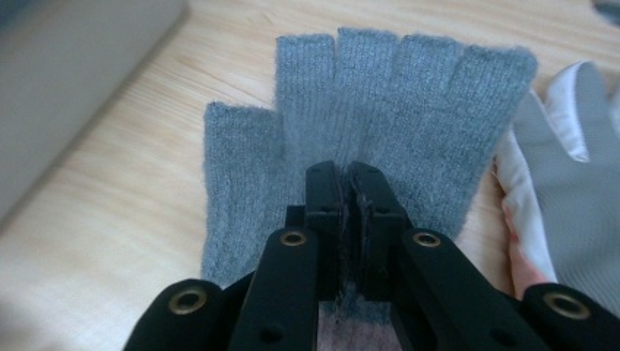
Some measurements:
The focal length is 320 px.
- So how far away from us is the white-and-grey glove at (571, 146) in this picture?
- ~0.153 m
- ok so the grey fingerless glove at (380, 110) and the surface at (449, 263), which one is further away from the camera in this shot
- The grey fingerless glove at (380, 110)
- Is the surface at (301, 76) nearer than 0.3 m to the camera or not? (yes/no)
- Yes
